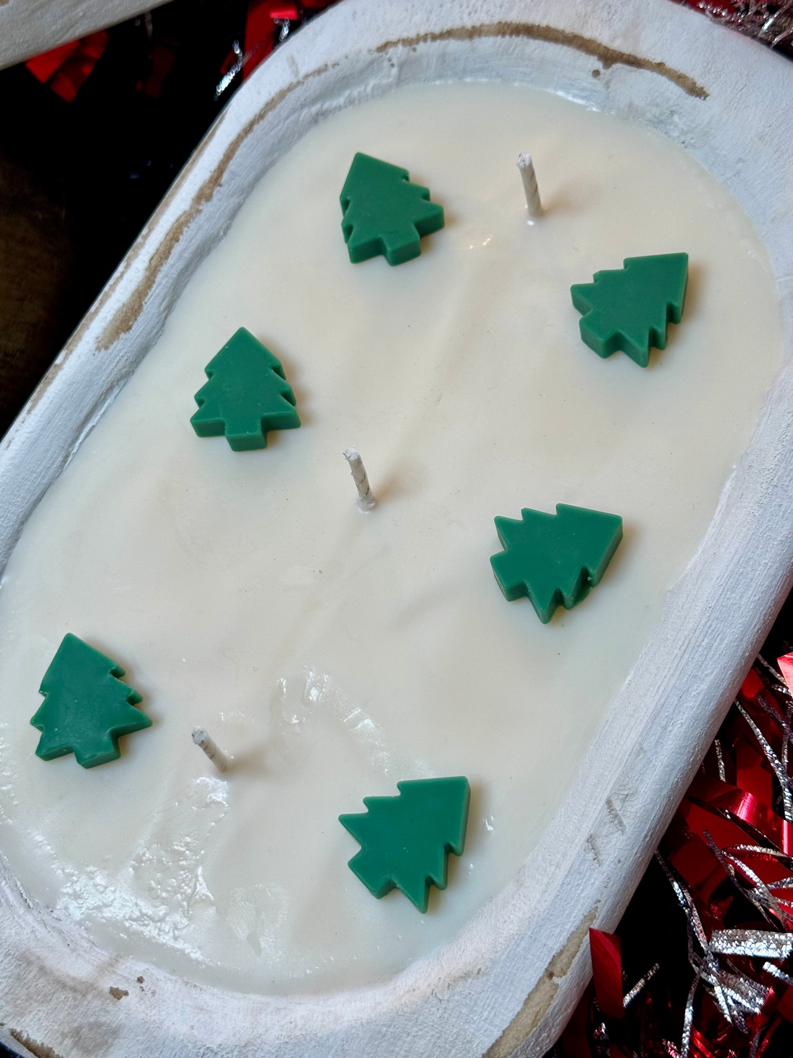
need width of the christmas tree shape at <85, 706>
2.6 cm

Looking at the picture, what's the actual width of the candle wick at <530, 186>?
0.3 cm

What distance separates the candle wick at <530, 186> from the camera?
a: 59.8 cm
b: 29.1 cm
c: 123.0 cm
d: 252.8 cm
b

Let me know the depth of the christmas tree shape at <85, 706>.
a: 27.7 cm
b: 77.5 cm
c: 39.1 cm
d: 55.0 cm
a

